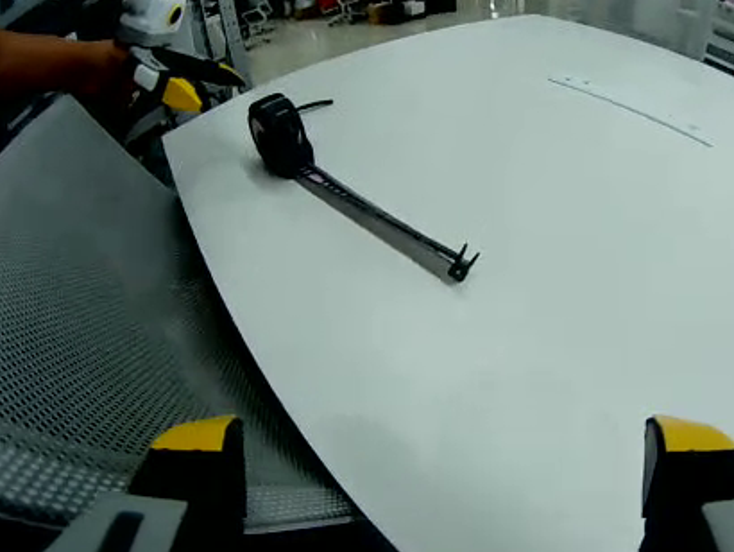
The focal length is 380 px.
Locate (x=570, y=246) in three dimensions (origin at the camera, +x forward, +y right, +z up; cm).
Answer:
(27.9, 16.6, 2.3)

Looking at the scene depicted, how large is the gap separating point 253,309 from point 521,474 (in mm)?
228

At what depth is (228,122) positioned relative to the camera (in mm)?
591

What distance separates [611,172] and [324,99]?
45.3 centimetres

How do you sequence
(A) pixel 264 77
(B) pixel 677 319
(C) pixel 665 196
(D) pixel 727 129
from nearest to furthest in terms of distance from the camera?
(B) pixel 677 319
(C) pixel 665 196
(D) pixel 727 129
(A) pixel 264 77

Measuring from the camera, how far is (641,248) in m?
0.26

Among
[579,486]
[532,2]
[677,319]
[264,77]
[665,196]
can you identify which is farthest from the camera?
[532,2]

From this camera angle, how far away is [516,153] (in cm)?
38.4

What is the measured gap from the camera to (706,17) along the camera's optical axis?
21.51 inches

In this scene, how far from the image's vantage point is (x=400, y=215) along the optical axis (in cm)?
34.2

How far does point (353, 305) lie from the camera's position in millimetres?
283

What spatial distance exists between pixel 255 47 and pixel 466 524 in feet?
16.76

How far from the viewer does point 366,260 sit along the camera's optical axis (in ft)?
1.02

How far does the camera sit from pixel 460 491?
0.18m

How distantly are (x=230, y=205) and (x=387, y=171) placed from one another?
18.3 cm

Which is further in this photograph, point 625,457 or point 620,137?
point 620,137

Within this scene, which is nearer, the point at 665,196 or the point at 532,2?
the point at 665,196

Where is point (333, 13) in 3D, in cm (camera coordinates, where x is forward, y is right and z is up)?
(430.8, -64.0, 354.3)

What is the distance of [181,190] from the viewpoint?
1.505ft

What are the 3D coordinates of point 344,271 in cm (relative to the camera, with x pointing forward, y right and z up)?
(30.8, -1.8, 0.3)

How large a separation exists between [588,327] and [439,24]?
4498mm

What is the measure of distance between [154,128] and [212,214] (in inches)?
34.29
